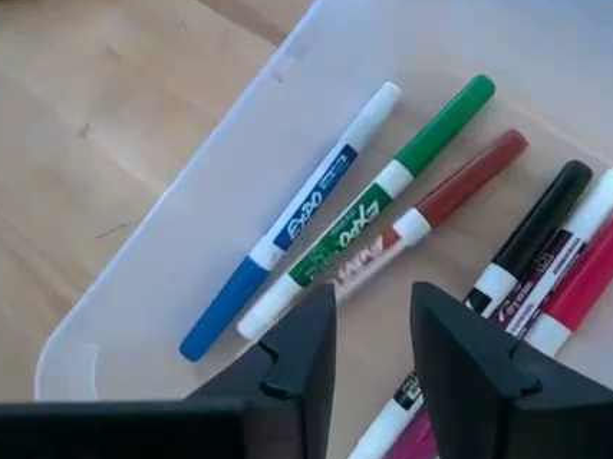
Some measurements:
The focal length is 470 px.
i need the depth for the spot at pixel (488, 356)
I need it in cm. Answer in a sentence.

The range from the camera to the spot at pixel (488, 356) is 6.7 cm.

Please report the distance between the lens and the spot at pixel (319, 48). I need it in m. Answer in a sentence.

The spot at pixel (319, 48) is at a depth of 0.141 m.

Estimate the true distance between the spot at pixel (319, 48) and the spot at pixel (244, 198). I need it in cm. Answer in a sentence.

The direct distance between the spot at pixel (319, 48) and the spot at pixel (244, 198) works out to 5.6 cm.

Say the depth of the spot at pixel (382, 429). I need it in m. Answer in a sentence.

Relative to the camera, the spot at pixel (382, 429) sits at a depth of 0.161 m.

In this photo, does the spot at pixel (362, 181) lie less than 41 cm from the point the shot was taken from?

yes

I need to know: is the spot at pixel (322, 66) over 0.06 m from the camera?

yes

